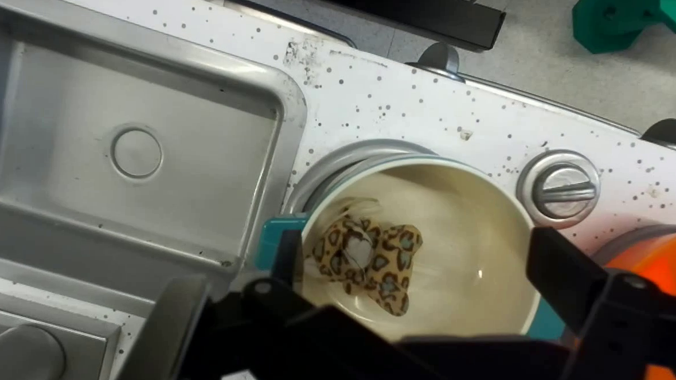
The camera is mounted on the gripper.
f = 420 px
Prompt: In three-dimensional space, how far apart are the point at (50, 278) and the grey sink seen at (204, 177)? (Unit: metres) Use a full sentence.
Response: As the crow flies, the point at (50, 278) to the grey sink seen at (204, 177) is 0.128 m.

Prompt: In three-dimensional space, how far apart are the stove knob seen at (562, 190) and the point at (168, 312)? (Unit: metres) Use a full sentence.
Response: As the crow flies, the stove knob seen at (562, 190) to the point at (168, 312) is 0.258 m.

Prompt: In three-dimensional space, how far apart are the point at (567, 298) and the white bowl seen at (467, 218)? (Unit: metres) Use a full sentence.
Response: As the crow flies, the point at (567, 298) to the white bowl seen at (467, 218) is 0.125 m.

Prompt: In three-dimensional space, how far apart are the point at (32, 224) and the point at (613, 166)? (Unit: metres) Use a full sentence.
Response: As the crow flies, the point at (32, 224) to the point at (613, 166) is 0.442 m.

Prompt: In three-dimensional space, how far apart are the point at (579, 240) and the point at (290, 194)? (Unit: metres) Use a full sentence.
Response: As the crow flies, the point at (579, 240) to the point at (290, 194) is 0.204 m.

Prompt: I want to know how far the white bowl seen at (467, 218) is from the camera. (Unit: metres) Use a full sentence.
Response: The camera sees the white bowl seen at (467, 218) at a depth of 0.257 m.

